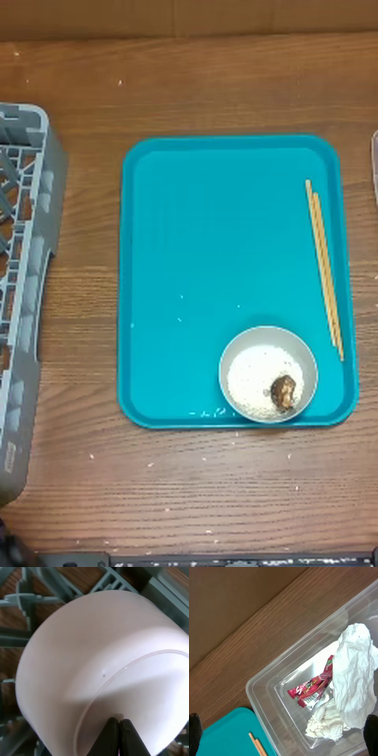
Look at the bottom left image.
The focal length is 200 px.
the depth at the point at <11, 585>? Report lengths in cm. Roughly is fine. 20 cm
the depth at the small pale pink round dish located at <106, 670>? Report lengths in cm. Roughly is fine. 9 cm
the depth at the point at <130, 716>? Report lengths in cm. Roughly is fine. 10 cm
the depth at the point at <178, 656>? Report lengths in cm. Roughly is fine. 10 cm
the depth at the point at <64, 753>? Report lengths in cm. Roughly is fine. 10 cm
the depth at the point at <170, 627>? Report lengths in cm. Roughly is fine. 10 cm
